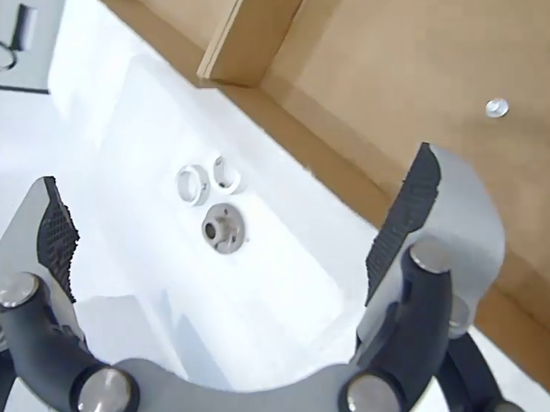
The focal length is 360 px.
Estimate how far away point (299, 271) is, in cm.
33.3
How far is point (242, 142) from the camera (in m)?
0.381
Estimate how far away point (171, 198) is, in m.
0.472
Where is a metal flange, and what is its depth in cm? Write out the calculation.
Location: (225, 227)
Endpoints: (209, 243), (240, 212)
Size in the image = √((240 − 209)² + (243 − 212)²) = 44 px
True size ≈ 4.6 cm
Depth = focal length × true size ÷ size in the image = 360 × 4.6 ÷ 44 = 37.6 cm
